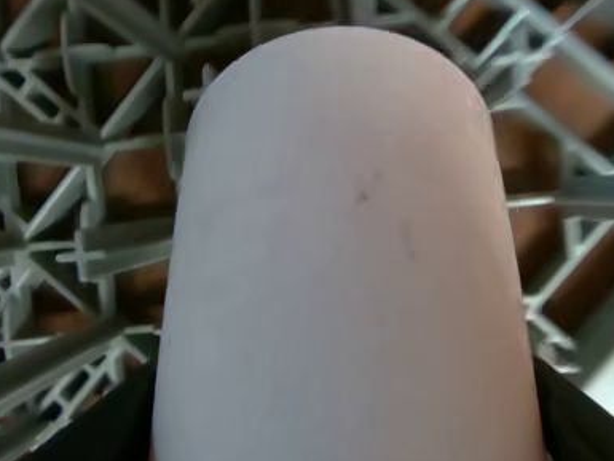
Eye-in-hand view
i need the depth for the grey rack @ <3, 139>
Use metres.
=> 0.162
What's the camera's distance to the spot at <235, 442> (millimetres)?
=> 68
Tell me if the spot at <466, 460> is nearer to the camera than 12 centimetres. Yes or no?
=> Yes
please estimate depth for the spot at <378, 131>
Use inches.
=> 3.3
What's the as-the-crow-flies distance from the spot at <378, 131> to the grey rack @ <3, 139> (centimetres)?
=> 13.1
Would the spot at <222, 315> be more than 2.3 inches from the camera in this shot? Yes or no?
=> Yes
